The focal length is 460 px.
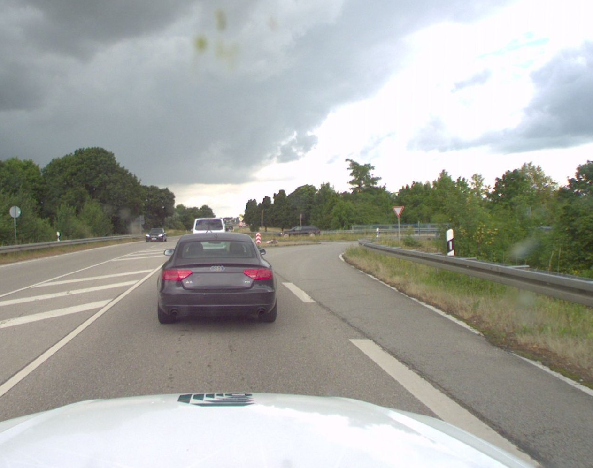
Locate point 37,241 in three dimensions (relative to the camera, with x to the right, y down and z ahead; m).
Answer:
(-16.79, 0.51, 26.81)

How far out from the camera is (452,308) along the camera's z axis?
8232 mm

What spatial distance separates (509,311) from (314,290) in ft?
13.2

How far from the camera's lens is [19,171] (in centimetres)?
4723

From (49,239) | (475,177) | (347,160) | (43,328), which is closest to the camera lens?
(43,328)

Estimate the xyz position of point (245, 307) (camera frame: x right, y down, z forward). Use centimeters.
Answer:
(-73, 98, 614)

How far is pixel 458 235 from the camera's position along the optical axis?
86.9 ft

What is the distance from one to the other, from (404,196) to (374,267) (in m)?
70.4

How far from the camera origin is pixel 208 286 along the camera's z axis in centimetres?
601

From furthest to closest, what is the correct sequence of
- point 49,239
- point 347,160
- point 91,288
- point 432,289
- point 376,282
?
point 347,160
point 49,239
point 376,282
point 91,288
point 432,289

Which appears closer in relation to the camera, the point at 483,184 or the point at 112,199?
the point at 112,199

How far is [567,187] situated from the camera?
216 ft

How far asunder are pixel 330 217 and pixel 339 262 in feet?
149

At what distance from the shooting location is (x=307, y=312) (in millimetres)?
7923

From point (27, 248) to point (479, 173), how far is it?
72831 millimetres

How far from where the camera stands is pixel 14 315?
23.4 ft

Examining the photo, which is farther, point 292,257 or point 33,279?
point 292,257

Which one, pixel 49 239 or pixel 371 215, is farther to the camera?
pixel 371 215

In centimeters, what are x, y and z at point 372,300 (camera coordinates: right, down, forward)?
(134, 126, 922)

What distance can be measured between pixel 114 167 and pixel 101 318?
55081mm

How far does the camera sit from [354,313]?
796 cm

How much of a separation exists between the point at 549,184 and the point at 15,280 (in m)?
74.5

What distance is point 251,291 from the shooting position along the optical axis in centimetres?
616
